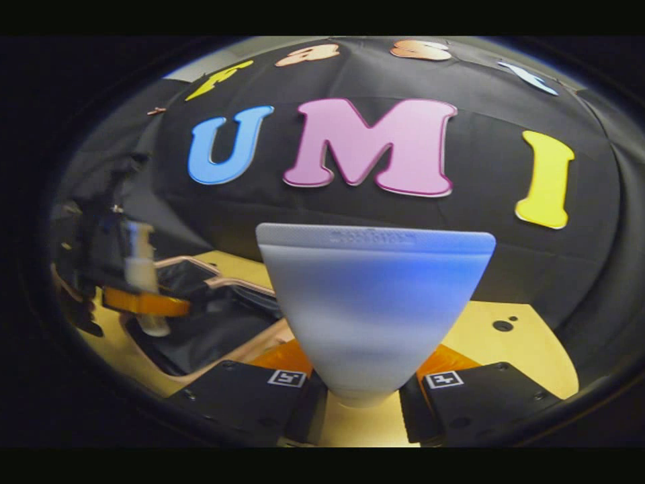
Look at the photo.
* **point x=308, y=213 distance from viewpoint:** 514 millimetres
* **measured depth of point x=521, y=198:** 306 millimetres
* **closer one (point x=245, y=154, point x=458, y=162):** point x=458, y=162
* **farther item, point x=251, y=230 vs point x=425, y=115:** point x=251, y=230
